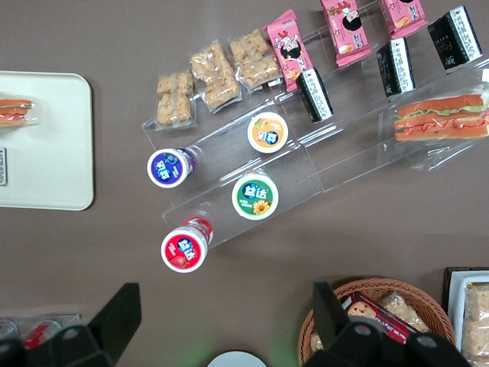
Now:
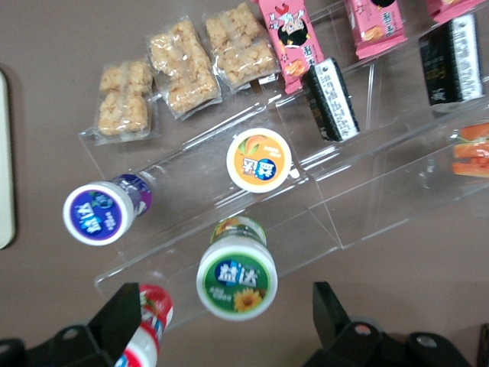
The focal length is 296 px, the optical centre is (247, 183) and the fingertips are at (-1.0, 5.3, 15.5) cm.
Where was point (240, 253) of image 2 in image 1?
[256, 179]
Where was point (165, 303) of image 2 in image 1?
[208, 227]
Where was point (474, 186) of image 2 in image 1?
[411, 149]
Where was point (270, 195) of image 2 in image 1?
[275, 156]
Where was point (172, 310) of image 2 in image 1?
[212, 233]
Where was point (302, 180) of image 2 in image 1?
[296, 147]
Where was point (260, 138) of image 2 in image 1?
[268, 118]
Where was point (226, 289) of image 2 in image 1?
[249, 200]
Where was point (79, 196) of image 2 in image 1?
[157, 156]
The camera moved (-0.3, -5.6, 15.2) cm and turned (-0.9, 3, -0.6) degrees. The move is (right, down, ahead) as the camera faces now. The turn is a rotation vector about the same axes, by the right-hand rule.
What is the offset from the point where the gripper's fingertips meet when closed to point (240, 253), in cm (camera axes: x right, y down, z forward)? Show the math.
In image 1: (256, 179)
Lens distortion: small
Corrected for the turn = (256, 179) rotated by (0.9, -3, 0.6) degrees = (241, 174)
Shift in y = 174 - 253 = -79 px
Pixels from centre = 174 - 183 = -9 px
Depth = (focal length * move down - pixels from centre * move ahead) / shift = (296 * (-5.6) - (-9) * 15.2) / (-79) = (-1657.6 - (-136.8)) / (-79) = -1520.8 / (-79) = 19.3 cm
Right of the camera = (x - centre x) * depth / focal length = (240 - 247) * 19.3 / 296 = -0.5 cm
Down from the camera = (y - centre y) * depth / focal length = (253 - 183) * 19.3 / 296 = 4.6 cm
From the fingertips = (right, down, depth) - fingertips = (-0.5, 4.6, 19.3) - (-1.0, 5.3, 15.5) = (0.5, -0.7, 3.8) cm
Would closing now pinch that exact spot? no
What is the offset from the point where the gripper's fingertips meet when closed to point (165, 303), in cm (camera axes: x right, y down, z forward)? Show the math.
In image 1: (208, 227)
Lens distortion: small
Corrected for the turn = (208, 227) rotated by (0.9, -3, 0.6) degrees = (192, 222)
Shift in y = 222 - 303 = -81 px
Pixels from centre = 222 - 183 = 39 px
Depth = (focal length * move down - pixels from centre * move ahead) / shift = (296 * (-5.6) - 39 * 15.2) / (-81) = (-1657.6 - 592.8) / (-81) = -2250.4 / (-81) = 27.8 cm
Right of the camera ~ -7.8 cm
Down from the camera ~ 11.4 cm
From the fingertips = (right, down, depth) - fingertips = (-7.8, 11.4, 27.8) - (-1.0, 5.3, 15.5) = (-6.8, 6.1, 12.3) cm
Would closing now pinch that exact spot? no
